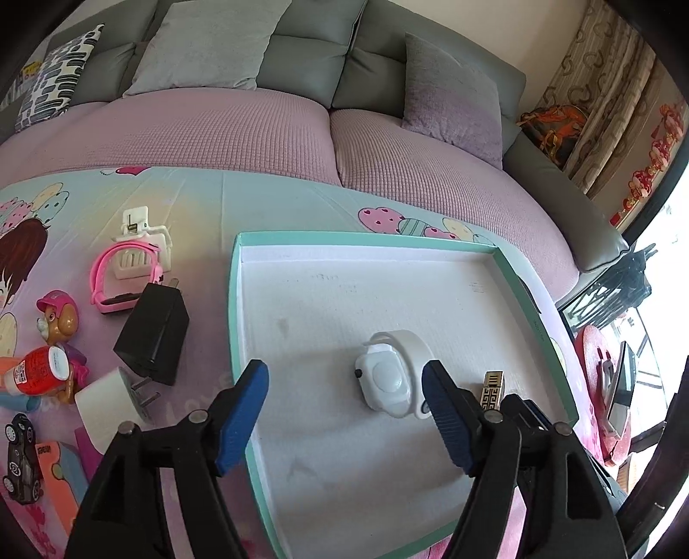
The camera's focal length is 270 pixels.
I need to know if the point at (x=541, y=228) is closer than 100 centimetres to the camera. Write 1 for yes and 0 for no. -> 1
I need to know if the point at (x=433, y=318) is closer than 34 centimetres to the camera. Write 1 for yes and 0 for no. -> 1
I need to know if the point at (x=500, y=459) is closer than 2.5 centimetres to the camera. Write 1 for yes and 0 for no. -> 0
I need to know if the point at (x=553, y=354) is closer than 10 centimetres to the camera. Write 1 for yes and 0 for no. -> 0
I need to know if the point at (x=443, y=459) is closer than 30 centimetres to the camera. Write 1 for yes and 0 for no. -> 1
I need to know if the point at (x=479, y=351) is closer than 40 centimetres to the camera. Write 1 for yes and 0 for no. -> 1
